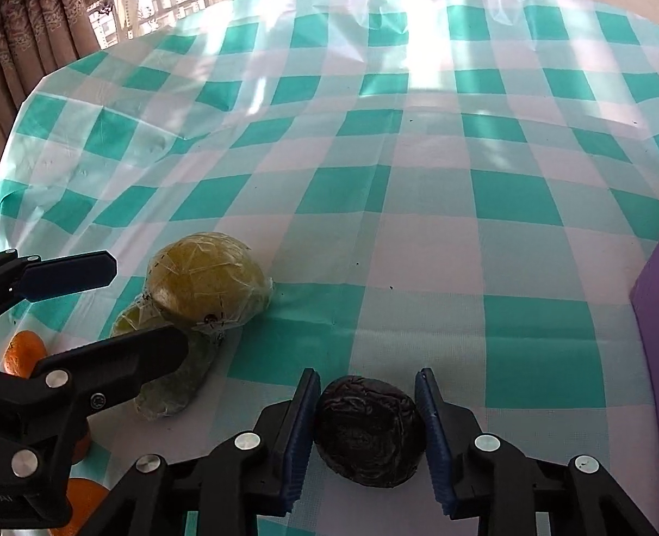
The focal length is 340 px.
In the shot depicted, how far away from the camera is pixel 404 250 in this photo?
0.175 metres

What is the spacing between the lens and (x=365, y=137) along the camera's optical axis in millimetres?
275

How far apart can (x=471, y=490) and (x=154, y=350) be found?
0.099m

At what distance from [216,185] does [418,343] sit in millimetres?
216

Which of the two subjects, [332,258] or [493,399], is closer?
[493,399]

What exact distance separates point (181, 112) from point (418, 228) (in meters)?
0.363

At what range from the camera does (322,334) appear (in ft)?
0.490

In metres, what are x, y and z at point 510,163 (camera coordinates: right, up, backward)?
(0.133, 0.082, -0.217)

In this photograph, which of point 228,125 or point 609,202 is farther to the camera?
point 228,125

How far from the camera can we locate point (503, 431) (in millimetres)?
103

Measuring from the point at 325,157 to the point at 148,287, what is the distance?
17.7 centimetres

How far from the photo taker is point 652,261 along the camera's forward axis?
0.341 feet

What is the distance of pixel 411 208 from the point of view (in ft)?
0.648

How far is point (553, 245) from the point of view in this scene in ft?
0.516

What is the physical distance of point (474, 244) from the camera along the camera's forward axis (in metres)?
0.169

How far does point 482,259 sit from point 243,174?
0.203 m

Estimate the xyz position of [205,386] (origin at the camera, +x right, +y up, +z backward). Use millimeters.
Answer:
(-60, -54, -144)

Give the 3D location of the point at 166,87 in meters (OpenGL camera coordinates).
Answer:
(-0.230, 0.250, -0.374)

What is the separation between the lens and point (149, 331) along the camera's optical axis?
9.5 centimetres

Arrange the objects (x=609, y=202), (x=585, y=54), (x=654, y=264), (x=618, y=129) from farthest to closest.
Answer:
(x=585, y=54), (x=618, y=129), (x=609, y=202), (x=654, y=264)

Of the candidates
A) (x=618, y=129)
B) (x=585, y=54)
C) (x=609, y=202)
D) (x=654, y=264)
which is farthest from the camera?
(x=585, y=54)

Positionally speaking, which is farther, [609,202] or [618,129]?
[618,129]

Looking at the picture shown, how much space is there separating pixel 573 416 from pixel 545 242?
0.329 ft
